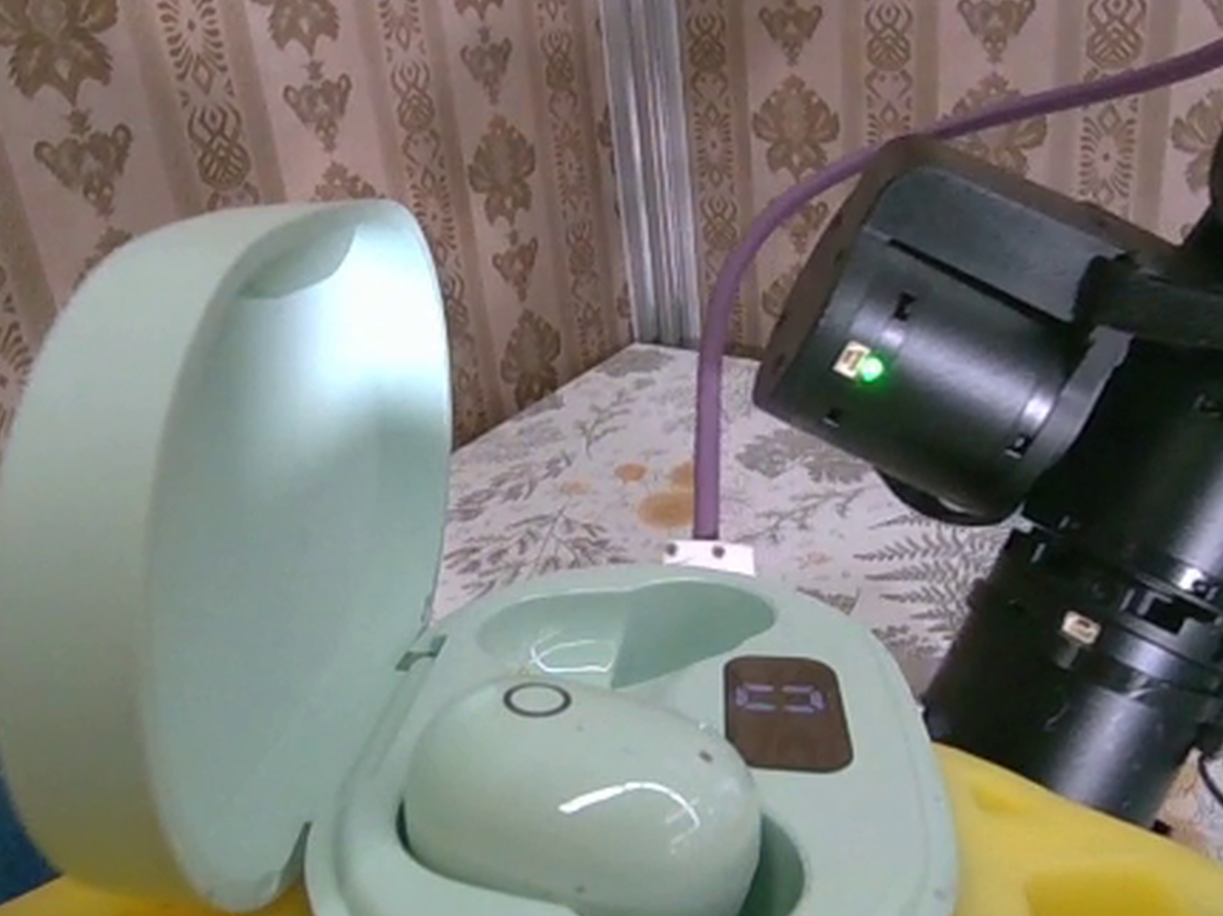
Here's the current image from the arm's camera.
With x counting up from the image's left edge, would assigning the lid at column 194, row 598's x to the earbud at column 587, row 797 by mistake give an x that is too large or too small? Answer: too small
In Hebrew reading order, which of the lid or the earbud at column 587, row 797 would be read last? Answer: the lid
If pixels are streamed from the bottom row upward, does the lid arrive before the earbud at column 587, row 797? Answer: no
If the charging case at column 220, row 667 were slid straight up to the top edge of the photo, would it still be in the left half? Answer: yes
